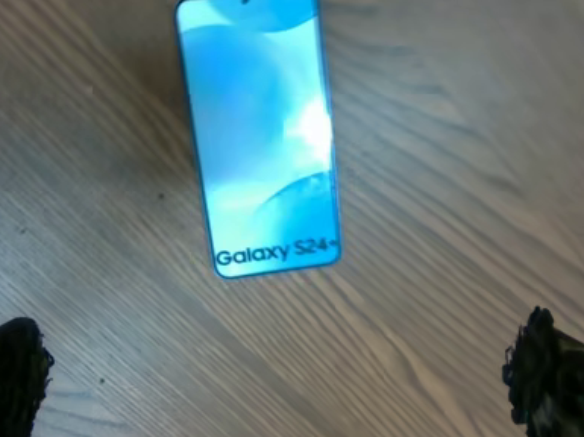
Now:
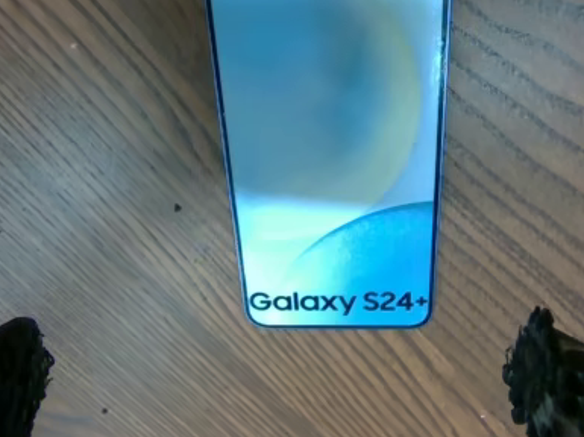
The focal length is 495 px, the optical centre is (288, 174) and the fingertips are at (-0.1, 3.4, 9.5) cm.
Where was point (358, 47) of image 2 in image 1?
[274, 78]
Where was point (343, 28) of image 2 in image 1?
[264, 66]
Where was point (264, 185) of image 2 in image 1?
[224, 172]
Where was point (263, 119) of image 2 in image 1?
[219, 126]
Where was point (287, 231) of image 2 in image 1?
[239, 201]
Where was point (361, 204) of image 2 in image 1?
[285, 176]
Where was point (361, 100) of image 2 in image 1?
[279, 109]
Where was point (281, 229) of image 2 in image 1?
[235, 200]
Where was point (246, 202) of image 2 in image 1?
[211, 184]
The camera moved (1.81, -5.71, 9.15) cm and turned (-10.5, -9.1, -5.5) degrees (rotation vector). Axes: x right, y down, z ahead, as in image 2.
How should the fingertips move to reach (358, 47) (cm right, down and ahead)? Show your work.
In image 1: (274, 78)
Lens distortion: small
Corrected for the turn = (274, 78) rotated by (10.5, 9.1, 5.5) degrees = (369, -19)
Disparity in y = -19 - 47 = -66 px
Pixels from centre = -19 - 174 = -193 px
Depth = (focal length * move down - pixels from centre * move ahead) / disparity = (495 * (-5.71) - (-193) * 9.15) / (-66) = (-2826.45 - (-1765.95)) / (-66) = -1060.5 / (-66) = 16.1 cm
Right of the camera = (x - centre x) * depth / focal length = (358 - 288) * 16.1 / 495 = 2.3 cm
Down from the camera = (y - centre y) * depth / focal length = (47 - 174) * 16.1 / 495 = -4.1 cm
Offset = (right, down, depth) - fingertips = (2.3, -4.1, 16.1) - (-0.1, 3.4, 9.5) = (2.4, -7.5, 6.6) cm
Between the fingers? no
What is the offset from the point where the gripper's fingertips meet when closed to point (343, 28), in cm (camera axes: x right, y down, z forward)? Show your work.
In image 1: (264, 66)
Lens distortion: small
Corrected for the turn = (264, 66) rotated by (10.5, 9.1, 5.5) degrees = (360, -33)
Disparity in y = -33 - 28 = -61 px
Pixels from centre = -33 - 174 = -207 px
Depth = (focal length * move down - pixels from centre * move ahead) / disparity = (495 * (-5.71) - (-207) * 9.15) / (-61) = (-2826.45 - (-1894.05)) / (-61) = -932.4 / (-61) = 15.3 cm
Right of the camera = (x - centre x) * depth / focal length = (343 - 288) * 15.3 / 495 = 1.7 cm
Down from the camera = (y - centre y) * depth / focal length = (28 - 174) * 15.3 / 495 = -4.5 cm
Offset = (right, down, depth) - fingertips = (1.7, -4.5, 15.3) - (-0.1, 3.4, 9.5) = (1.8, -7.9, 5.8) cm
Between the fingers? no
